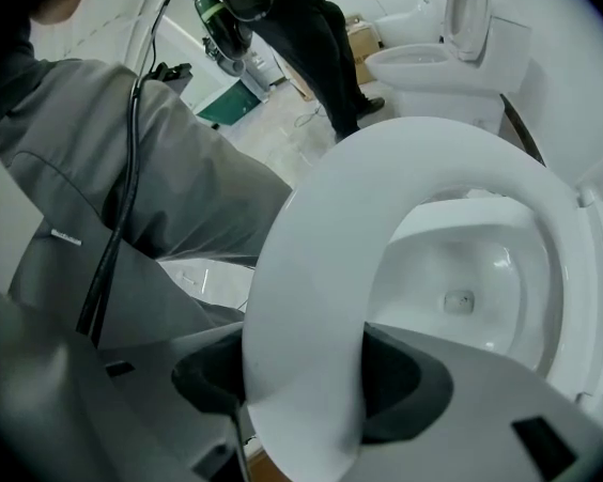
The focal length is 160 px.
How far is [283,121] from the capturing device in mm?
1374

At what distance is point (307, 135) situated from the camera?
111.4 cm

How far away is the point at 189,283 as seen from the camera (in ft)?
4.726

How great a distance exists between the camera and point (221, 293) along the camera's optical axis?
113.5cm

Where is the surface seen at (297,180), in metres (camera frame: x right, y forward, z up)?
(-0.026, 1.009, 0.395)

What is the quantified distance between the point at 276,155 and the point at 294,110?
626 millimetres

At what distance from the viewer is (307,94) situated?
4.022 feet

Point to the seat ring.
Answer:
(321, 234)

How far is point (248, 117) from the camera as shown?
1.951 m

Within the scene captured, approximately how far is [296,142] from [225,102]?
5.692 ft

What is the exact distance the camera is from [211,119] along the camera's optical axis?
6.348ft

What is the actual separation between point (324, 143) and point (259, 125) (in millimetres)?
1139

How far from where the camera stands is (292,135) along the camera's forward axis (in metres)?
1.217

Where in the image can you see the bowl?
[472,278]

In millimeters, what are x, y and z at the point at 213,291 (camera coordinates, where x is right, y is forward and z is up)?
(-718, 1198, -404)
